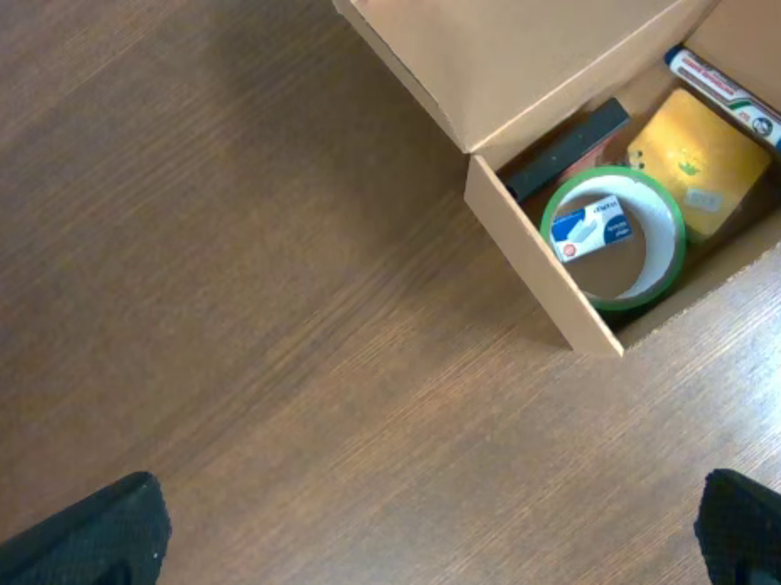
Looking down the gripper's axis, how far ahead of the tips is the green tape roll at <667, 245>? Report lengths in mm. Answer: 256mm
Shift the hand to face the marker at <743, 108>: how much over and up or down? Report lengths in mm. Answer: right: 194mm, up: 32mm
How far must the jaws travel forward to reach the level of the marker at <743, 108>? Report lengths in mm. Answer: 299mm
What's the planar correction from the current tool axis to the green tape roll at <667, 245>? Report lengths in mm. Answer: right: 143mm, down: 46mm
